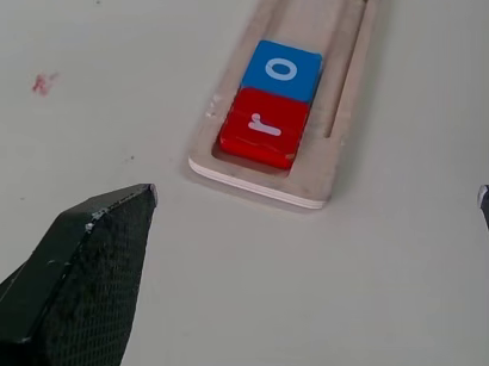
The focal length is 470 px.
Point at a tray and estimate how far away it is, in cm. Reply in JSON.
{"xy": [352, 11], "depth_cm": 24.4}
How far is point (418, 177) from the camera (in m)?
0.197
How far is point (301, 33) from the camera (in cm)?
23.0
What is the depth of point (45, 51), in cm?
20.5
